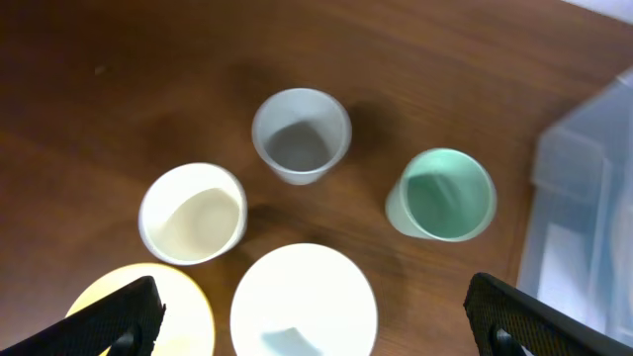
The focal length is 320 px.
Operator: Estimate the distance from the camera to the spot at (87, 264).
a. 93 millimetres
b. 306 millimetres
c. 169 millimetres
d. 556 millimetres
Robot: b.
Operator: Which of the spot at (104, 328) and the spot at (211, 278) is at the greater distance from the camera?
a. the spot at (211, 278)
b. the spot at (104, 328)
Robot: a.
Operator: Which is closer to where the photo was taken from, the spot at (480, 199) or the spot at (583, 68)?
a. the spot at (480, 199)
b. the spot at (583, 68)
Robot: a.
